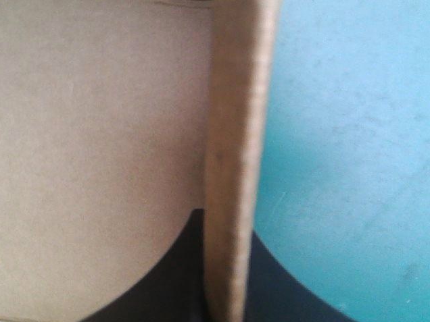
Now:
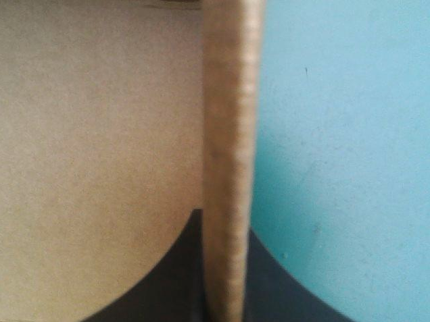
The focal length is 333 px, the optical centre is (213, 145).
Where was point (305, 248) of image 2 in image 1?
[380, 302]
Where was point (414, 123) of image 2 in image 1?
out of view
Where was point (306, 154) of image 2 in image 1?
[422, 140]
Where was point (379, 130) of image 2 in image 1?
out of view
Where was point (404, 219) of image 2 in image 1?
out of view
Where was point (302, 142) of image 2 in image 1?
[419, 114]
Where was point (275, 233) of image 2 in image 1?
[330, 275]
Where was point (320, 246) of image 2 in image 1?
[407, 300]
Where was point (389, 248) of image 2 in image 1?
out of view
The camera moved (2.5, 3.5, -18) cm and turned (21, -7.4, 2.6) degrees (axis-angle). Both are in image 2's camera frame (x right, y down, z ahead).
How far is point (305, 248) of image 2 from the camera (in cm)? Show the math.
In image 1: (380, 302)
Lens distortion: small
Without the rotation = (380, 302) rotated by (-21, 7.4, -2.6) degrees = (519, 508)
Shift in y = 508 - 248 = 260 px
Pixels from centre = 508 - 145 = 363 px
Depth = (focal length * move down - pixels from centre * move ahead) / shift = (333 * 3.5 - 363 * (-18)) / 260 = (1165.5 - (-6534)) / 260 = 7699.5 / 260 = 29.6 cm
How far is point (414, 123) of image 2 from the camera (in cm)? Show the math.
In image 1: out of view, so can't triangulate
Estimated depth ~ 29.0 cm
